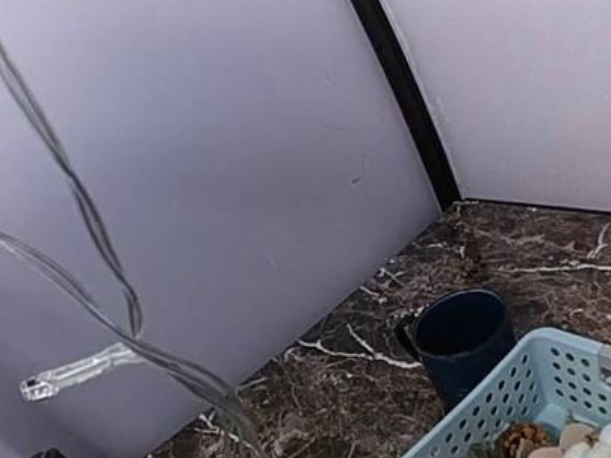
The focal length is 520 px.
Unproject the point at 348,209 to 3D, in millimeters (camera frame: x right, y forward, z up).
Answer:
(64, 772, 29)

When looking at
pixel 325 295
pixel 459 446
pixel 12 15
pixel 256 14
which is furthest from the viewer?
pixel 325 295

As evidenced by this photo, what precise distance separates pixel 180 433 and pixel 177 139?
36.6 centimetres

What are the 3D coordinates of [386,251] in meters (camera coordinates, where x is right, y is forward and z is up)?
(0.129, 0.819, -0.036)

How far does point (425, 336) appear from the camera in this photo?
1.517 feet

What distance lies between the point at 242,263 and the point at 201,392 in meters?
0.18

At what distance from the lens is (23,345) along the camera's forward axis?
0.54 metres

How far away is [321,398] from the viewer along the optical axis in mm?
557

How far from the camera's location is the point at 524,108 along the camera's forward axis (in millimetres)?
651

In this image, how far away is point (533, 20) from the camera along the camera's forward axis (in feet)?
1.83

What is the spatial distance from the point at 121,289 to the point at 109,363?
94mm

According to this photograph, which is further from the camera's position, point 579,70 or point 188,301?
point 188,301

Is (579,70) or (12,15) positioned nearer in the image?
(12,15)

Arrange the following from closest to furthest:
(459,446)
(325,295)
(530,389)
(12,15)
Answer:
(459,446) < (530,389) < (12,15) < (325,295)

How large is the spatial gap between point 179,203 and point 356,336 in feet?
0.90

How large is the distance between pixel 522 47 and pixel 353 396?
0.47 meters

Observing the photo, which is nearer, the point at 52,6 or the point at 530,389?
the point at 530,389

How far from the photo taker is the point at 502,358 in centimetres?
40.6

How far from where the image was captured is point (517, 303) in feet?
1.78

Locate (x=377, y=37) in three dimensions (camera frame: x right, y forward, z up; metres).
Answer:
(0.113, 0.753, 0.293)

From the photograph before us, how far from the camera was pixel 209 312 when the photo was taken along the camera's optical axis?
66.2 centimetres

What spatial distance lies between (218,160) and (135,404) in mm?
334

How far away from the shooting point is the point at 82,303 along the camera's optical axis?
0.57m
